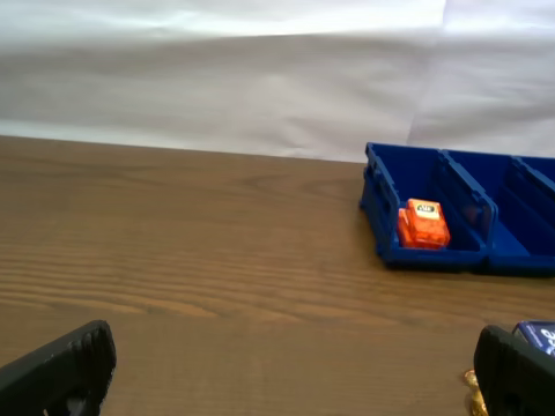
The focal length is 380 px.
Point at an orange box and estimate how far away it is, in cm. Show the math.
Position in the image: (427, 229)
Endpoints: (406, 222), (447, 225)
Apparent span = √((447 − 406)² + (225 − 222)²) = 41 px
Real span ≈ 4.1 cm
Distance from the camera = focal length × real span ÷ apparent span = 380 × 4.1 ÷ 41 = 38.0 cm
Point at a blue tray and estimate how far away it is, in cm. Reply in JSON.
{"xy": [545, 218], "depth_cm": 41.9}
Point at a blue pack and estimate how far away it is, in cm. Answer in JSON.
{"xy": [542, 333], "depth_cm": 30.0}
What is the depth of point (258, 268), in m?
0.379
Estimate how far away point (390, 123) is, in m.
0.587
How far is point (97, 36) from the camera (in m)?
0.528
